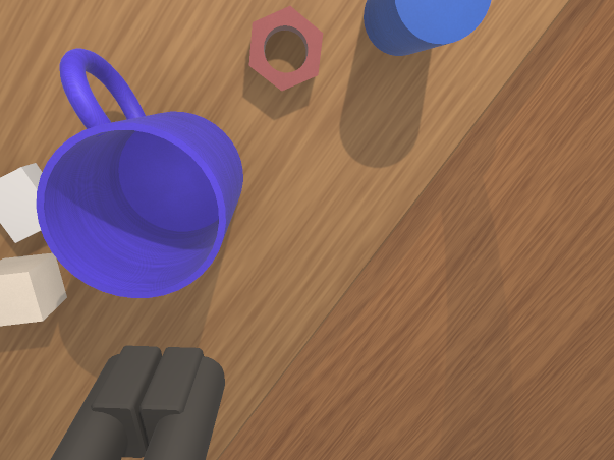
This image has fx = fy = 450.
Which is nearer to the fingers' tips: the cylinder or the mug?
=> the cylinder
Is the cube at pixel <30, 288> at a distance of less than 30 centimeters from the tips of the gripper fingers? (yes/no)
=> yes
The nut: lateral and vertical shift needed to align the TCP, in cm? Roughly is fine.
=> 1 centimeter right, then 5 centimeters up
